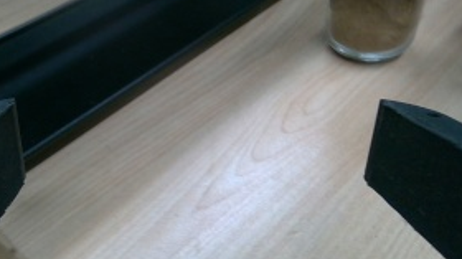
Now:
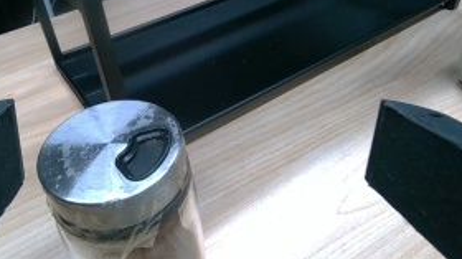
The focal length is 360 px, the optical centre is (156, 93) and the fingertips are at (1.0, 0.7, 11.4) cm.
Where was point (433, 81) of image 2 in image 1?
[306, 48]
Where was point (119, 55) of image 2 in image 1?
out of view
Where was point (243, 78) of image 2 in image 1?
[120, 71]
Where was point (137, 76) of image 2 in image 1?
[11, 83]
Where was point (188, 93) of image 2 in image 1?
[58, 96]
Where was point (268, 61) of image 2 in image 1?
[148, 49]
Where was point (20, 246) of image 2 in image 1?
out of view
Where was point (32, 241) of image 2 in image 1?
out of view
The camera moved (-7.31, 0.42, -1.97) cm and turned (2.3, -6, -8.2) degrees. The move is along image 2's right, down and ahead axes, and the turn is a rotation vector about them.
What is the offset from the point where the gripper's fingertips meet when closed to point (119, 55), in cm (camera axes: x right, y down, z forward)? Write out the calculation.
Same point in image 1: out of view, so can't triangulate
Estimated depth ~ 37.4 cm
Right of the camera = (x - centre x) * depth / focal length = (119 - 156) * 37.4 / 360 = -3.8 cm
Down from the camera = (y - centre y) * depth / focal length = (55 - 93) * 37.4 / 360 = -3.9 cm
From the fingertips = (right, down, depth) - fingertips = (-3.8, -3.9, 37.4) - (1.0, 0.7, 11.4) = (-4.8, -4.6, 26.0) cm
If I closed now, would that point be between the fingertips? no
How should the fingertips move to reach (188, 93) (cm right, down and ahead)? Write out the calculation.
Same point in image 1: (58, 96)
Lens distortion: small
With the camera's turn undone = (58, 96) rotated by (-2.3, 6, 8.2) degrees = (97, 99)
Parallax in x = 97 - 188 = -91 px
Pixels from centre = 97 - 156 = -59 px
Depth = (focal length * move right - pixels from centre * move ahead) / parallax = (360 * (-7.31) - (-59) * (-1.97)) / (-91) = (-2631.6 - 116.23) / (-91) = -2747.83 / (-91) = 30.2 cm
Right of the camera = (x - centre x) * depth / focal length = (188 - 156) * 30.2 / 360 = 2.7 cm
Down from the camera = (y - centre y) * depth / focal length = (93 - 93) * 30.2 / 360 = 0.0 cm
From the fingertips = (right, down, depth) - fingertips = (2.7, 0.0, 30.2) - (1.0, 0.7, 11.4) = (1.7, -0.7, 18.8) cm
If I closed now, would that point be between the fingertips? no
